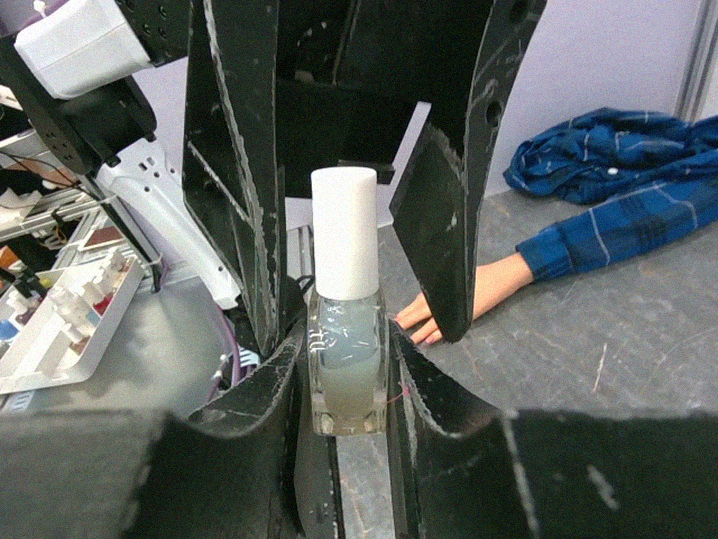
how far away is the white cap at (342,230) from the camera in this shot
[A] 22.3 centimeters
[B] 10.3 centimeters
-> [B] 10.3 centimeters
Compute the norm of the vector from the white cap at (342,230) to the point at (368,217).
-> 0.7 centimeters.
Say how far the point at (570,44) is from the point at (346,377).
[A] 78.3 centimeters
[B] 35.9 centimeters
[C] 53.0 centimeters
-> [A] 78.3 centimeters
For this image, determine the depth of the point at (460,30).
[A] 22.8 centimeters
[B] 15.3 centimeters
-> [B] 15.3 centimeters
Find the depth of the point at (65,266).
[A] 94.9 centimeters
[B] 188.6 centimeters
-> [A] 94.9 centimeters
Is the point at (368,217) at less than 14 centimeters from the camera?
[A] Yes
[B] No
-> [A] Yes
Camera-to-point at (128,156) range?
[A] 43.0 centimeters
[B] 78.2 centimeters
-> [A] 43.0 centimeters
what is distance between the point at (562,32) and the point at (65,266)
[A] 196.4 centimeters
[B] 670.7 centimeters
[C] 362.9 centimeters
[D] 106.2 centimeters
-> [D] 106.2 centimeters
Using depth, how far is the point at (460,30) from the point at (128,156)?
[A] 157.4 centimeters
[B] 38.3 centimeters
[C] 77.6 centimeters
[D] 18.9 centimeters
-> [B] 38.3 centimeters
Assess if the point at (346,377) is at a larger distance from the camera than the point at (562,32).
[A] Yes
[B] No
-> [B] No
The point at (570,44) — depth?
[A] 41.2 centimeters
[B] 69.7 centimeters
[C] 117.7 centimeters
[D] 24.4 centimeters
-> [B] 69.7 centimeters
